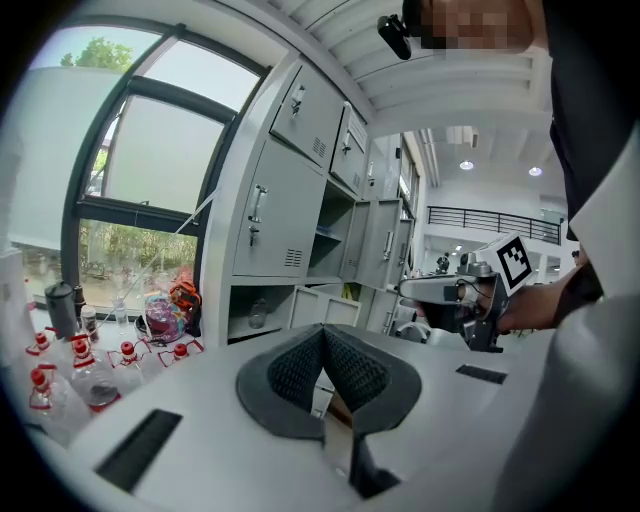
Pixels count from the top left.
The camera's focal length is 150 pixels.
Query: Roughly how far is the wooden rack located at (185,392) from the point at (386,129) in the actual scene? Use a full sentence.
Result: I can't find the wooden rack in this picture.
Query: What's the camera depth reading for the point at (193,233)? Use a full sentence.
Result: The camera is separated from the point at (193,233) by 0.79 meters.
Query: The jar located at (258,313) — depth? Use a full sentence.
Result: From where the picture was taken, the jar located at (258,313) is about 0.63 meters away.
